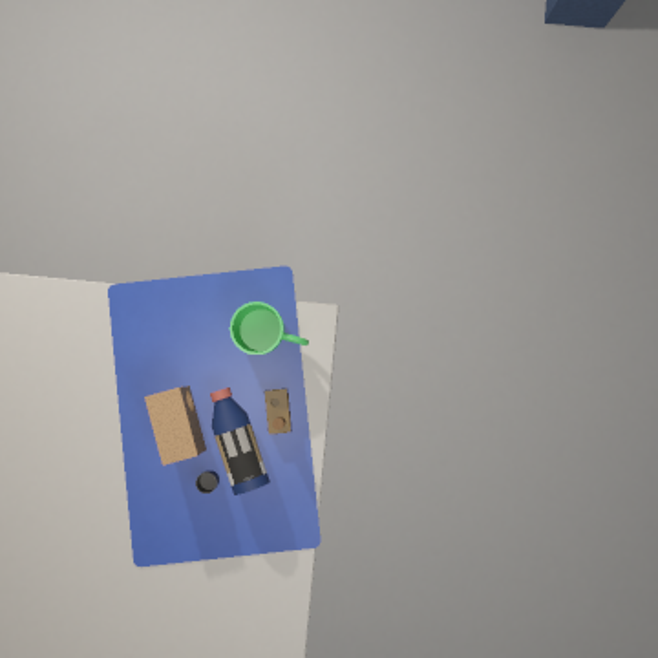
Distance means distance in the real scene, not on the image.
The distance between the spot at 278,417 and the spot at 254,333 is 13 cm.
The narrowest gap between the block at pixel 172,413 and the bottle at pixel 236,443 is 2 cm.
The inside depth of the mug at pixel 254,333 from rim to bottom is 6 cm.
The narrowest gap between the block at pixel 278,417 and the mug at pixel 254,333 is 5 cm.
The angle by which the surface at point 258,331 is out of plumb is 90°.
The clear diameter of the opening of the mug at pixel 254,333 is 7 cm.
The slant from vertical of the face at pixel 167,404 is 90°.
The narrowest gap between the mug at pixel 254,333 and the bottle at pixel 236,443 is 6 cm.
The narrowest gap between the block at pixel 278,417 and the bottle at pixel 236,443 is 2 cm.
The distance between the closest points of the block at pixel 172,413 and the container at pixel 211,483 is 3 cm.
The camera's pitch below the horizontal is 87°.
